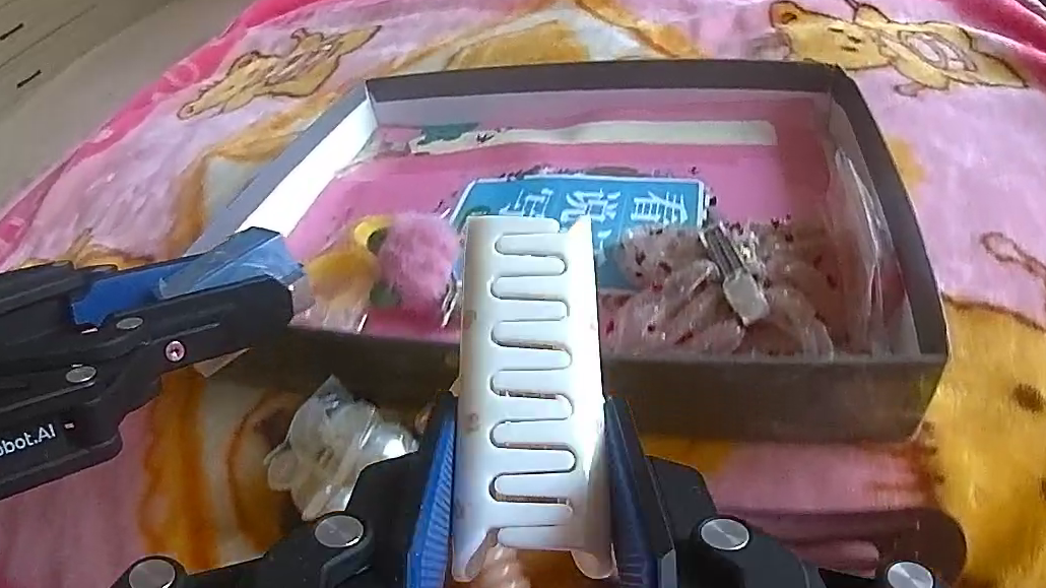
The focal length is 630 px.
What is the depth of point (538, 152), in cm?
34.9
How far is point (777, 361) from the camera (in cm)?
16.1
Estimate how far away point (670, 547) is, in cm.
7.5
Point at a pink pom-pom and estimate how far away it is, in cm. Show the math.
Position in the image: (419, 246)
Edge pixels: (402, 307), (428, 214)
Apparent size = √((428 − 402)² + (307 − 214)²) = 97 px
Real size ≈ 3.9 cm
Depth = focal length × real size ÷ apparent size = 630 × 3.9 ÷ 97 = 25.3 cm
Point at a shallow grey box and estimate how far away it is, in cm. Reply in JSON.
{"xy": [848, 397], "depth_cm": 16.3}
